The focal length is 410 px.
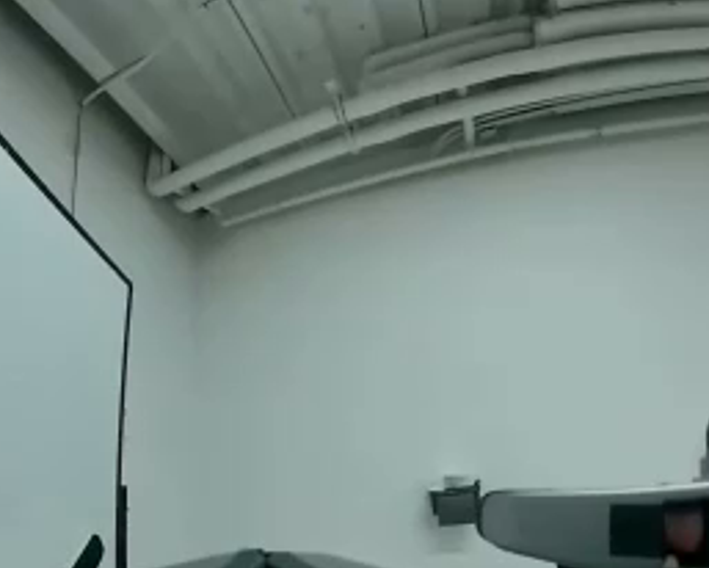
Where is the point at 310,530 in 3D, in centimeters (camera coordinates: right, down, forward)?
(-14.9, 98.6, 147.8)

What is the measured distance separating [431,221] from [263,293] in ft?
2.927

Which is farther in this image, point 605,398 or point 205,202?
point 205,202

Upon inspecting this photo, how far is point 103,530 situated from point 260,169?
5.509 feet

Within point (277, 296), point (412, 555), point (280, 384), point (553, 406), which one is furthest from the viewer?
point (277, 296)

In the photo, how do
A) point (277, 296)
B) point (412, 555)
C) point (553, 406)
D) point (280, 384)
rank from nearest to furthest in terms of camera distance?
point (412, 555), point (553, 406), point (280, 384), point (277, 296)

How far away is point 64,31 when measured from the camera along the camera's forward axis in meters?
1.266

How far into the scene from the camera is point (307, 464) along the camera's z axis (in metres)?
1.612

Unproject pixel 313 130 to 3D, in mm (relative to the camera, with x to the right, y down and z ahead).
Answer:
(-164, -667, 1791)

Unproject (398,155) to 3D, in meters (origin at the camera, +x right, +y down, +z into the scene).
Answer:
(0.238, -0.671, 2.212)

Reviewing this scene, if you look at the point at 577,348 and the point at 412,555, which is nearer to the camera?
the point at 412,555

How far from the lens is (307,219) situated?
2.222 meters

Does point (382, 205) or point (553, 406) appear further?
point (382, 205)

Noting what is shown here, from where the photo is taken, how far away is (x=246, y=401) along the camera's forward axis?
1.798 meters

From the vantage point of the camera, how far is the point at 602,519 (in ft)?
0.423

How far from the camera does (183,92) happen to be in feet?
6.194

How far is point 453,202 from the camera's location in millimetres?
2070

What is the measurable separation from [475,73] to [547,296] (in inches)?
37.31

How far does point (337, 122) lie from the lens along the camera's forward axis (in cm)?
175.5

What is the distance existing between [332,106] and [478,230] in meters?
0.851

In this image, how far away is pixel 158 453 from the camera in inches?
57.59

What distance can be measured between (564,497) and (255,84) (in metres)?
2.174

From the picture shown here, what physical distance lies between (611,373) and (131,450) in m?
1.877
